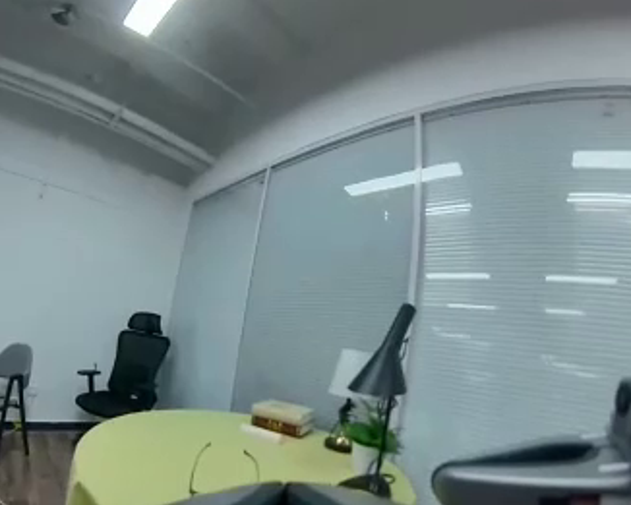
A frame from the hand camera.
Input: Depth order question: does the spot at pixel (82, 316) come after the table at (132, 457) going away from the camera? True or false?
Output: True
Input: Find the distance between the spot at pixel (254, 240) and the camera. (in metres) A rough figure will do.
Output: 2.1
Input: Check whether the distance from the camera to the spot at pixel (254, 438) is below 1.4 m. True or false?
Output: True
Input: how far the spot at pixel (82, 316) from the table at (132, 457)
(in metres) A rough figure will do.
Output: 2.2
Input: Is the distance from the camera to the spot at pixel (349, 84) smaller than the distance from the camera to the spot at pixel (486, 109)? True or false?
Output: False
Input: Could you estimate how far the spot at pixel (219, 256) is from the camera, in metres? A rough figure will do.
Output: 2.3
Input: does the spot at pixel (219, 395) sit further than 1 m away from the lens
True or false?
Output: True
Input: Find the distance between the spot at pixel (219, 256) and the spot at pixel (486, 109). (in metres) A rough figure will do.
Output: 2.0
